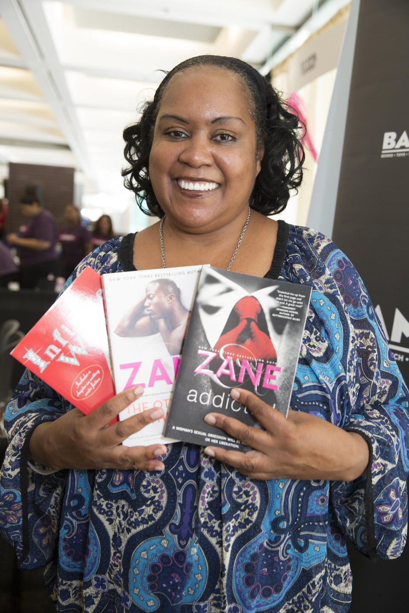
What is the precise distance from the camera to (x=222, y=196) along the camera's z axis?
3.32 feet

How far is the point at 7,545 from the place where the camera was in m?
1.85

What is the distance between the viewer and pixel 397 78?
157 centimetres

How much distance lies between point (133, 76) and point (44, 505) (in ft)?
17.4

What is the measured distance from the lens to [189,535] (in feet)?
3.03

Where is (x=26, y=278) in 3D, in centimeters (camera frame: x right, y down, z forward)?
(-250, -40, 658)

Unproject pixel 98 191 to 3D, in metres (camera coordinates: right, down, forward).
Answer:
(-4.93, -5.35, 21.72)

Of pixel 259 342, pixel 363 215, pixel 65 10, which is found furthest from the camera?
pixel 65 10

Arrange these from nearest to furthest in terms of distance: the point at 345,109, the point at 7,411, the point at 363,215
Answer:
the point at 7,411 < the point at 363,215 < the point at 345,109

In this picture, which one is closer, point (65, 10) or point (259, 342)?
point (259, 342)

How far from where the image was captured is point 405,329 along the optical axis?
1501mm

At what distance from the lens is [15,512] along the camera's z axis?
1.01 m

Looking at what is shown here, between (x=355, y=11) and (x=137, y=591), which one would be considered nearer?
(x=137, y=591)

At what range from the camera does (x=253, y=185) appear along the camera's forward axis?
1.09 meters

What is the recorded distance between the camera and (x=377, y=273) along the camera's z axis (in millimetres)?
1608

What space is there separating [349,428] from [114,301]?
528 mm

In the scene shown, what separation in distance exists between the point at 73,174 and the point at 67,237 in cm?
572

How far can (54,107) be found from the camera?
7066 mm

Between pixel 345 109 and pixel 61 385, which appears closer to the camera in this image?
pixel 61 385

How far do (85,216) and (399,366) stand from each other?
2128cm

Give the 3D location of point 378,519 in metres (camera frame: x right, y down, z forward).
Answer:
(0.35, 0.43, 0.94)

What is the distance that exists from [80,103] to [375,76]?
19.5 ft

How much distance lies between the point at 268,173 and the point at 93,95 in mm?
6287
